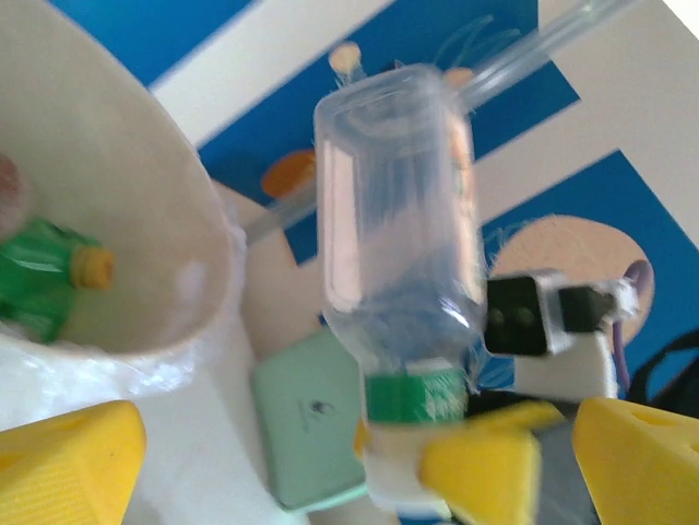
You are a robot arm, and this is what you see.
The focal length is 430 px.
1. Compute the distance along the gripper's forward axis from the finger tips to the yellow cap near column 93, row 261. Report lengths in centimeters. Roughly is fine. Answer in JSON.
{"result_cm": 20}
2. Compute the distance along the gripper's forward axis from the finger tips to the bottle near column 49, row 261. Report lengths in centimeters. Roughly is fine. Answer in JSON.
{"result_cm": 19}
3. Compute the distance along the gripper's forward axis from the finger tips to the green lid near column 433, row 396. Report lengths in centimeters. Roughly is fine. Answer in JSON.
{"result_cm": 5}
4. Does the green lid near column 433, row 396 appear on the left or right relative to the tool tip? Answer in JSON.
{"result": "right"}
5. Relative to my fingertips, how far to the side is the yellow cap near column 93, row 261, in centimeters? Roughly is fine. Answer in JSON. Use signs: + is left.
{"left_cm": 19}
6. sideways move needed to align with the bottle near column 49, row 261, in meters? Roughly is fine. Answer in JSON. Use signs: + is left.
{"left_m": 0.21}
